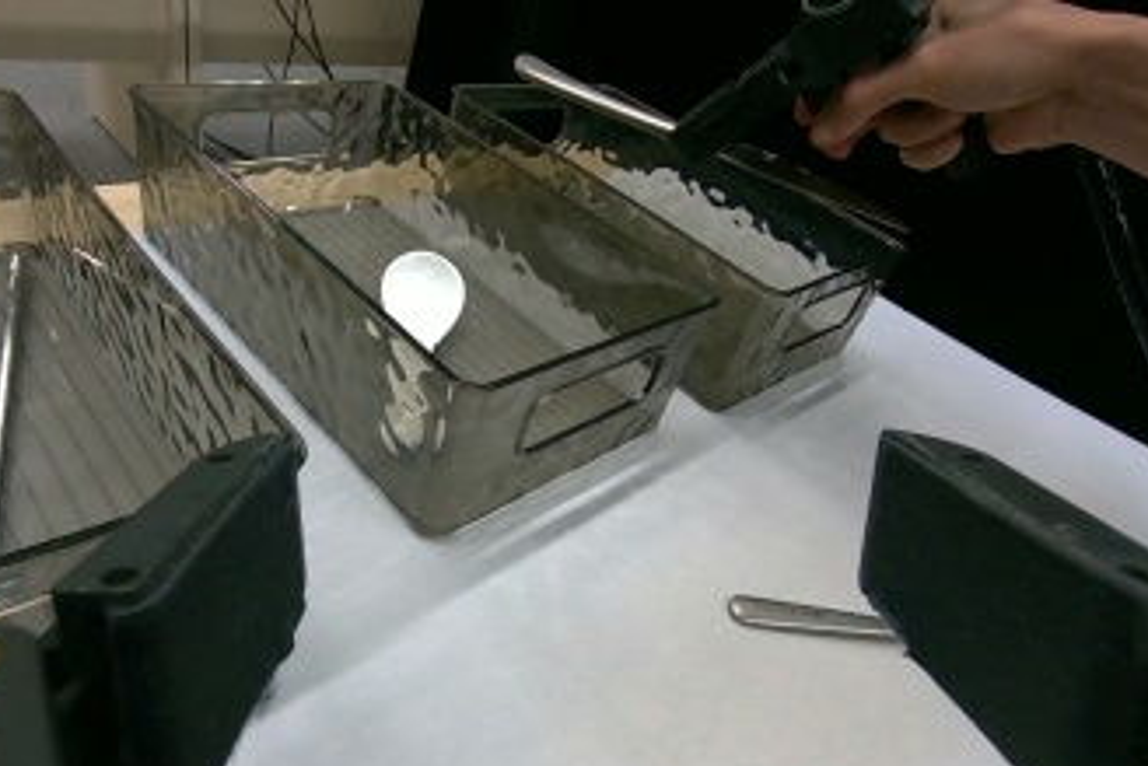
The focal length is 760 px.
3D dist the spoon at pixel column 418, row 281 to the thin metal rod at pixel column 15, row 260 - 18.6 cm.
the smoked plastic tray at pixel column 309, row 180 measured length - 27.3 cm.
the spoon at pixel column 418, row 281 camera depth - 39.2 cm.
